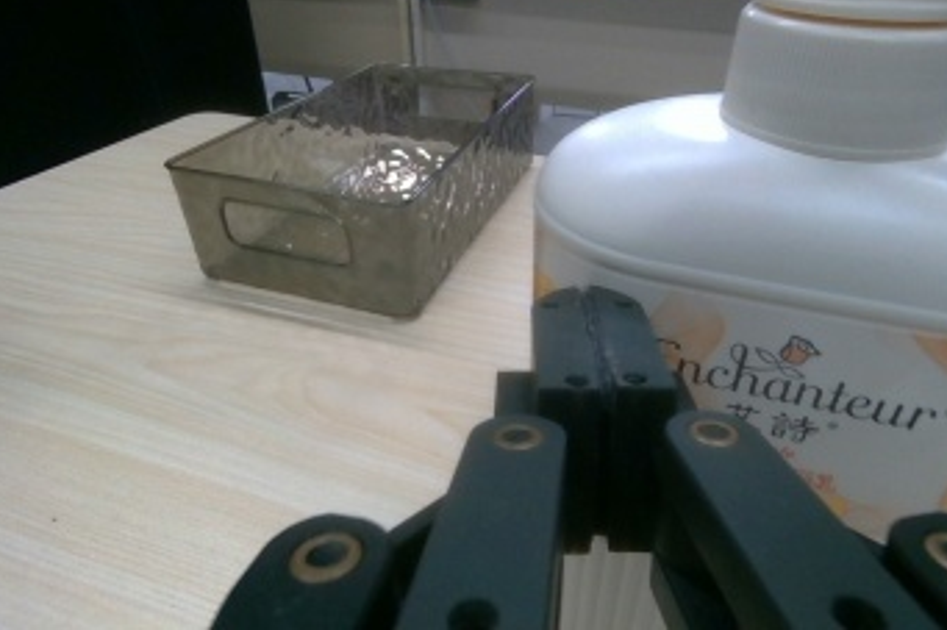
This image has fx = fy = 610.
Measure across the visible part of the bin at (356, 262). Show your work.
Physical size ~ 22.8 cm
Edges: (169, 176), (507, 199)
Size in pixels = sqrt((507 - 169)**2 + (199 - 176)**2) = 339 px
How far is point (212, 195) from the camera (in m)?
0.346
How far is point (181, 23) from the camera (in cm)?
112.8
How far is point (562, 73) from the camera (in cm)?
161.3
